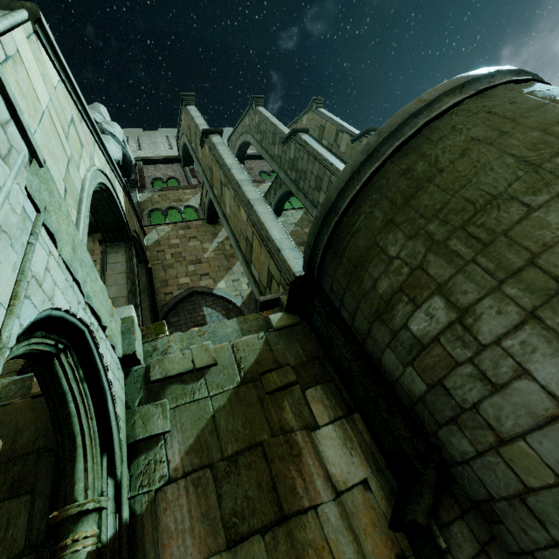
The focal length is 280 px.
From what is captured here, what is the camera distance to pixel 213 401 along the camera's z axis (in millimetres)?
4469

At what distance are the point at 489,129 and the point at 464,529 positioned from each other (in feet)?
15.6

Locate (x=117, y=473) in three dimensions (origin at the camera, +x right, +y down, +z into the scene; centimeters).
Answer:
(-199, 239, 343)

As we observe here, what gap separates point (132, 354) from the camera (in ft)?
14.8

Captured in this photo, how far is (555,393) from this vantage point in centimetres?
248

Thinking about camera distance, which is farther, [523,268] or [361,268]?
[361,268]

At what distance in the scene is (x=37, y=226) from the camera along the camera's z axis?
2.41 meters

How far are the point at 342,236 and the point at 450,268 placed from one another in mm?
1798

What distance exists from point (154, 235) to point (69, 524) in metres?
14.4

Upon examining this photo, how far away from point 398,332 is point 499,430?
1.41 metres

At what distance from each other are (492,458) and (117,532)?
4.12 meters

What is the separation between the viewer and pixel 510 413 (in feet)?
8.95

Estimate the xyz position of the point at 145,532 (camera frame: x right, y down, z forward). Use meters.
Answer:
(-1.59, 3.00, 3.32)

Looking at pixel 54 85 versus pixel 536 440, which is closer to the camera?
pixel 536 440

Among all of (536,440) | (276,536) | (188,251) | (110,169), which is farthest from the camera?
(188,251)

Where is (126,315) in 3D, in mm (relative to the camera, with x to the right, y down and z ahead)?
(-2804, 663, 5113)

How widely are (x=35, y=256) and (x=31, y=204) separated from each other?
1.64ft

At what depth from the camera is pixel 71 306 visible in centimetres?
289

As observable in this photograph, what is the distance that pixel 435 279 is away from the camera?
340cm

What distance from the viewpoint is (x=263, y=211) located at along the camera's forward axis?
8148 millimetres

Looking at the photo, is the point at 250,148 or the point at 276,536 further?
the point at 250,148

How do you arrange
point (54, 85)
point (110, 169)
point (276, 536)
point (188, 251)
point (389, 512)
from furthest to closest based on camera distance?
point (188, 251)
point (110, 169)
point (54, 85)
point (389, 512)
point (276, 536)

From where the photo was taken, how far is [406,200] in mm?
3844
